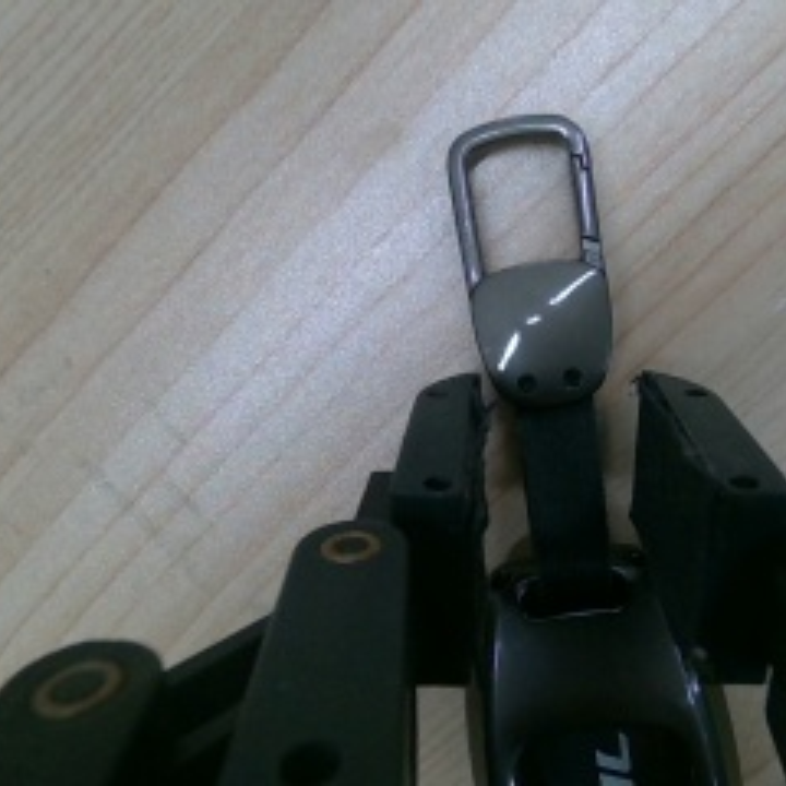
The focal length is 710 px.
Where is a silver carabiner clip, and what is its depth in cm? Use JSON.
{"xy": [542, 312], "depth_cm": 9.0}
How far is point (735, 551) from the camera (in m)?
0.073
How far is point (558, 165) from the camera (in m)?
0.111
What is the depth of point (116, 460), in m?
0.123
